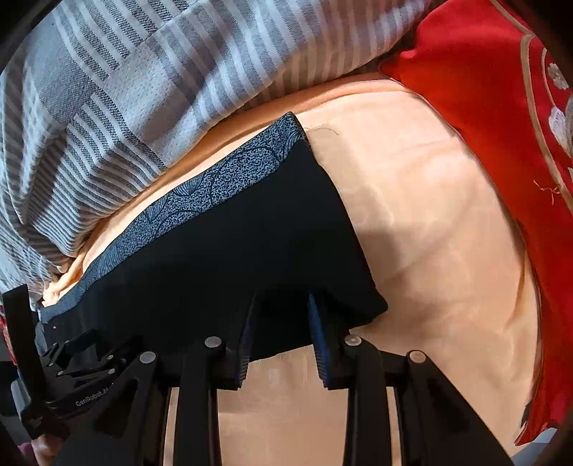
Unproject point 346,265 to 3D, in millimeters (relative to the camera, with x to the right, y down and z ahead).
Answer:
(37, 16, 129)

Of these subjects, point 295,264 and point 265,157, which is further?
point 265,157

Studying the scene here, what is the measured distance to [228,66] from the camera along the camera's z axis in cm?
13.6

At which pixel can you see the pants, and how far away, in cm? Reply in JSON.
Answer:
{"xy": [251, 251], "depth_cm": 15.7}

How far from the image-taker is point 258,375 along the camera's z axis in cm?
12.6

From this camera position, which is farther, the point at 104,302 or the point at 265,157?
the point at 104,302

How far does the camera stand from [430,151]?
0.445 feet

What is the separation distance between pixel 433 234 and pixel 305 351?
112mm

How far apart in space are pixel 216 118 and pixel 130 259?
0.178 metres

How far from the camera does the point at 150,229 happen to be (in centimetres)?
20.0

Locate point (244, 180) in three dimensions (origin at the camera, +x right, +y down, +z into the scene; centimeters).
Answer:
(-3.3, -4.8, 17.4)

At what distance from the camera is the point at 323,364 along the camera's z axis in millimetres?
69

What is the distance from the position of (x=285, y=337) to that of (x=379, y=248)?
82 millimetres

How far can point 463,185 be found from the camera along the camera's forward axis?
122mm

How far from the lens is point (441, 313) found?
109mm

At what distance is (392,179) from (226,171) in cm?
13.6

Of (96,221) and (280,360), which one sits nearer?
(280,360)

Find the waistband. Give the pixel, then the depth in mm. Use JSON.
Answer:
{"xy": [229, 172], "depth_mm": 180}

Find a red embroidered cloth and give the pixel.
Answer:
(501,118)

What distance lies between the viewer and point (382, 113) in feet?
0.504
